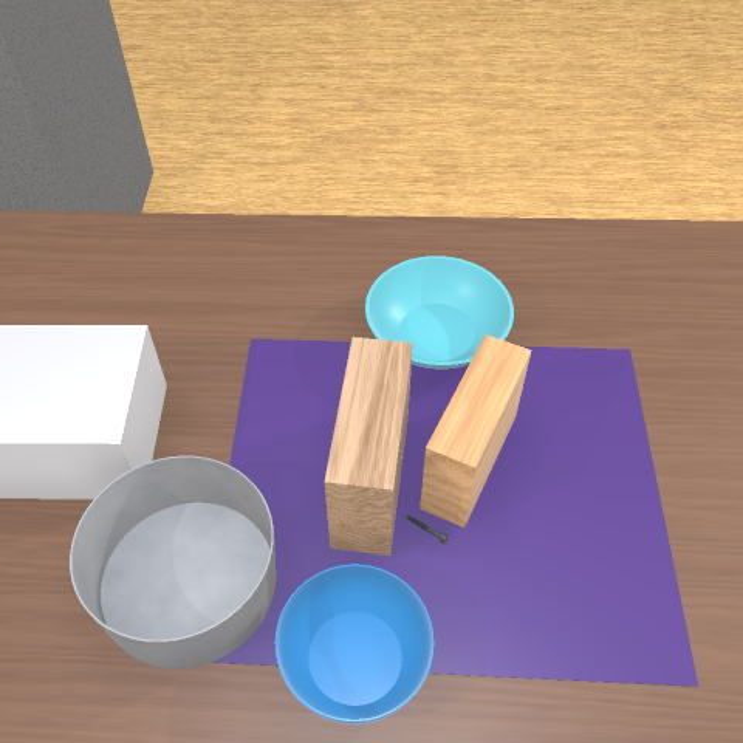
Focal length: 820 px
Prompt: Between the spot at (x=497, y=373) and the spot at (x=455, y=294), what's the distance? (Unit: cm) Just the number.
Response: 16.2

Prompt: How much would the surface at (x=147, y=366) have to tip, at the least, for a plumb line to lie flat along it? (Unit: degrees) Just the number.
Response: 0

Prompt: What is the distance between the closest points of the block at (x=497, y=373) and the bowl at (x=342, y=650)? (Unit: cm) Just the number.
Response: 7.0

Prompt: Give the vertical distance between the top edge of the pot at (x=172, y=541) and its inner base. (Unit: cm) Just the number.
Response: 5.7

